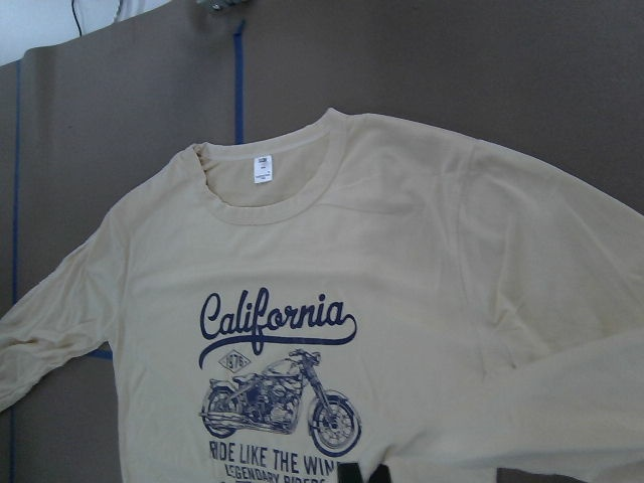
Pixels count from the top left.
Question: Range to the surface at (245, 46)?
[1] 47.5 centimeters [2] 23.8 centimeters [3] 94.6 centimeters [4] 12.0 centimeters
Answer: 1

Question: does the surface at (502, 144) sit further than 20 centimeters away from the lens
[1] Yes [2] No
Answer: 1

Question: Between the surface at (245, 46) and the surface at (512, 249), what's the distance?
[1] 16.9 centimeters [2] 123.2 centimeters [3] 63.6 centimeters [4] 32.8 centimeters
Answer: 4

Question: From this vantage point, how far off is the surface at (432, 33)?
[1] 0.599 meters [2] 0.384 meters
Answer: 2

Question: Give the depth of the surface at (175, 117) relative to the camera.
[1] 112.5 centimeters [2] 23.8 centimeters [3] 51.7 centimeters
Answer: 3

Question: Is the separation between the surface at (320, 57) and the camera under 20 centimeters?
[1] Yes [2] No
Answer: 2

